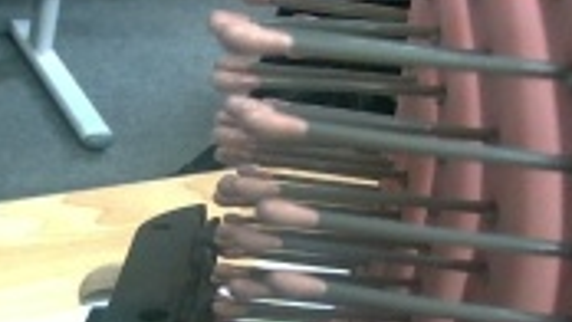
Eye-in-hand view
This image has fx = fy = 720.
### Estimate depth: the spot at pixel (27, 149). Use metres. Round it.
1.4

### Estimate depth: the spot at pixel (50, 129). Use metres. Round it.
1.5

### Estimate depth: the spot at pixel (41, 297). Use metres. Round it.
0.3

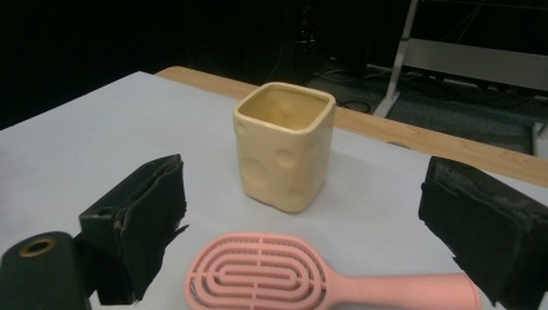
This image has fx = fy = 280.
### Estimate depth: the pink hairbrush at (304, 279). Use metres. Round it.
0.2

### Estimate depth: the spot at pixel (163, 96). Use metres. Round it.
0.5

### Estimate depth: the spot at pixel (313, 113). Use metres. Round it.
0.3

